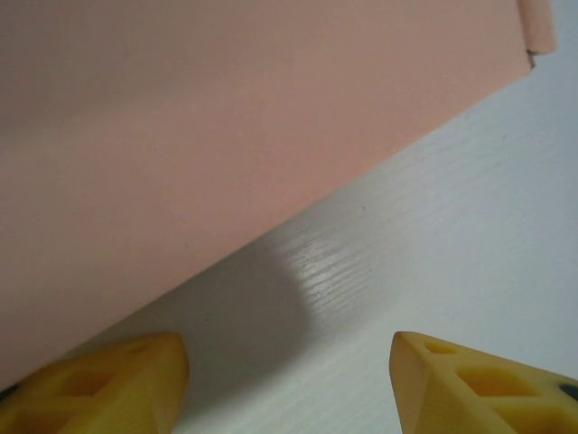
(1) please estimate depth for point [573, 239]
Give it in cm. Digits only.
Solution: 17.1
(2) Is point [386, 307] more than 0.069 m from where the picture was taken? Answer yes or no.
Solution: Yes.
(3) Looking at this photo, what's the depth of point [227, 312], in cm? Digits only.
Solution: 9.3
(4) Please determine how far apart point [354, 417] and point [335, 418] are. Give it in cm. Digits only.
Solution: 0.8
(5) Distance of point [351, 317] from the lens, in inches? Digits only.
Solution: 4.5
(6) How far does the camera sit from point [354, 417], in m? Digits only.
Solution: 0.120
